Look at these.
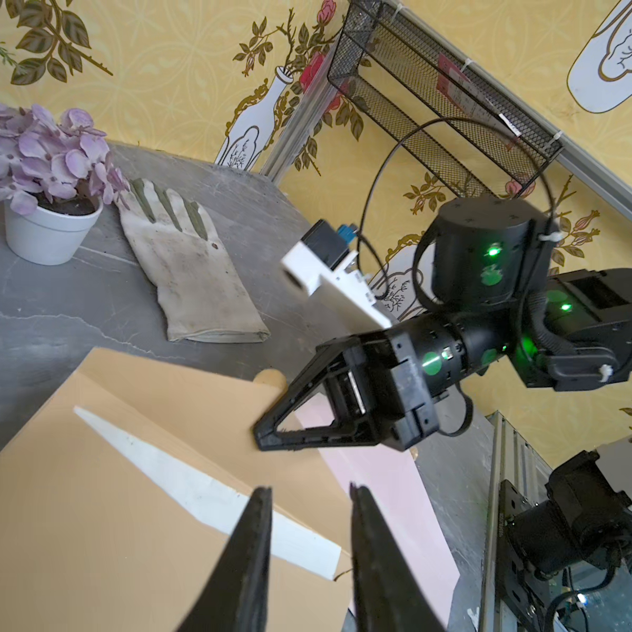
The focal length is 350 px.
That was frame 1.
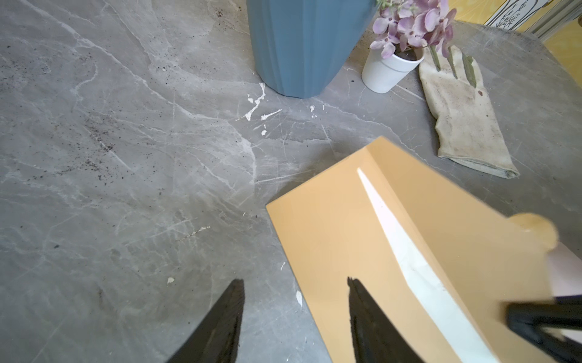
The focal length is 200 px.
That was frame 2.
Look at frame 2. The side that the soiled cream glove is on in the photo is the right.
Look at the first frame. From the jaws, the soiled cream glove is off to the left as seen in the photo.
